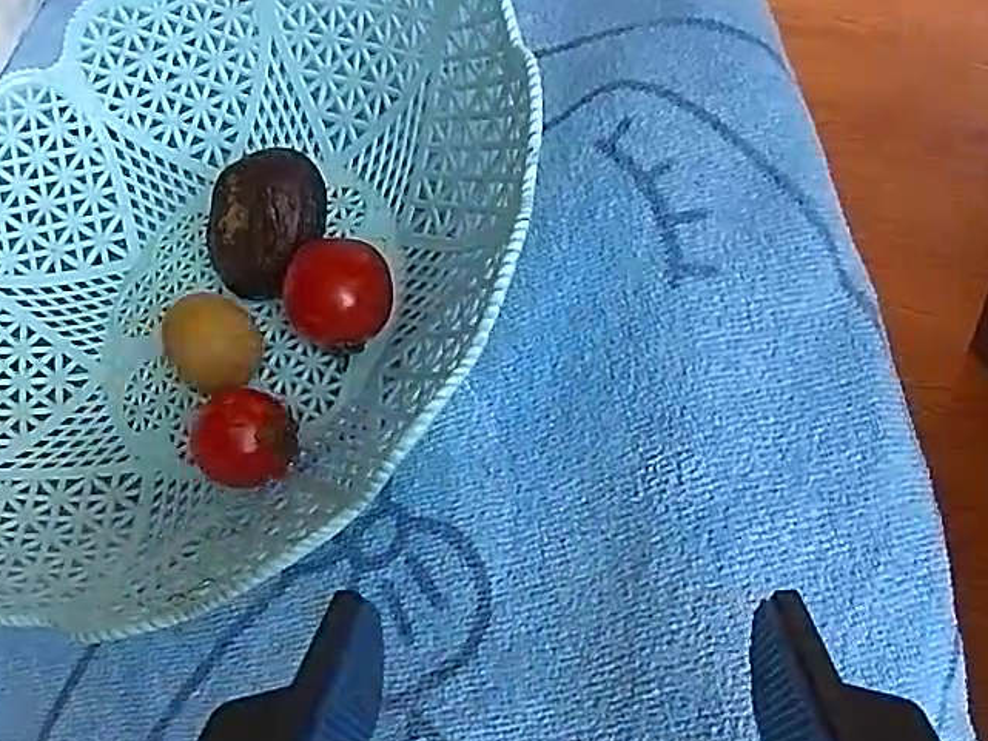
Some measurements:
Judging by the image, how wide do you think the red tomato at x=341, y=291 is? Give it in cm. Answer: 2.9 centimetres
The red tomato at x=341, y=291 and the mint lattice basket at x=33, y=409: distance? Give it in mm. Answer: 115 millimetres
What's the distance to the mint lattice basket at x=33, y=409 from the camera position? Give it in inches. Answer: 10.2 inches
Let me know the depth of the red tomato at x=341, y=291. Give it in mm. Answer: 231 millimetres
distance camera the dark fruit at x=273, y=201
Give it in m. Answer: 0.243 metres
